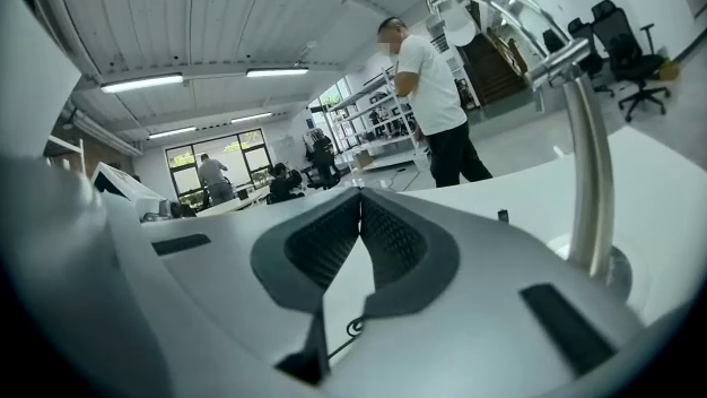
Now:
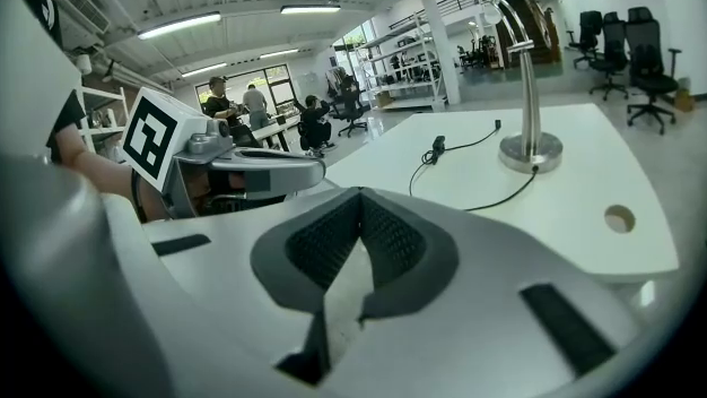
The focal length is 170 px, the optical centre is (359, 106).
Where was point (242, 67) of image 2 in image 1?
[214, 131]
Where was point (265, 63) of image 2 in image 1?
[238, 128]
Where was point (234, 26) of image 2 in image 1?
[201, 88]
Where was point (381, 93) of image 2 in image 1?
[360, 153]
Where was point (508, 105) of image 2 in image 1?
[495, 144]
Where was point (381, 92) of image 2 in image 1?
[360, 151]
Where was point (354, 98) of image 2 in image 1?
[328, 163]
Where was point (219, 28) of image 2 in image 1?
[186, 90]
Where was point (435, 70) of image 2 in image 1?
[411, 122]
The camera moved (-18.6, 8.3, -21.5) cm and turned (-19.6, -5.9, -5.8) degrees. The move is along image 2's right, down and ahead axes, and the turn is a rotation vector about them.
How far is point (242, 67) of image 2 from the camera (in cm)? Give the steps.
Match in image 1: (214, 131)
Lens distortion: too large to triangulate
Estimated depth ≈ 457.6 cm
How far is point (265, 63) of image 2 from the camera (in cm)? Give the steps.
Match in image 1: (238, 128)
Lens distortion: too large to triangulate
Estimated depth ≈ 482.1 cm
